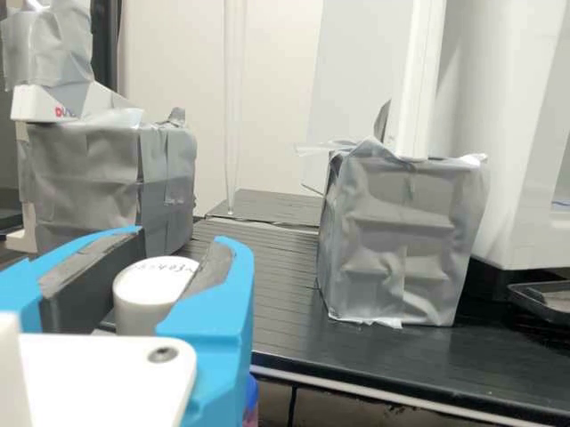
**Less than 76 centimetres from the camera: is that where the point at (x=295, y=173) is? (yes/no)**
no

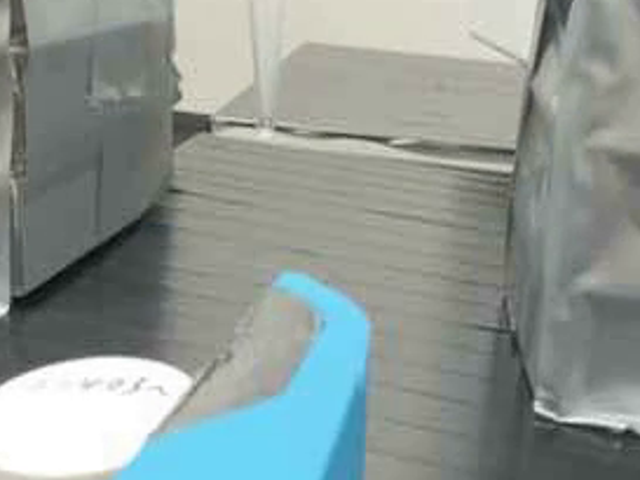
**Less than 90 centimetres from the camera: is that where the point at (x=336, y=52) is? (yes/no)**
yes

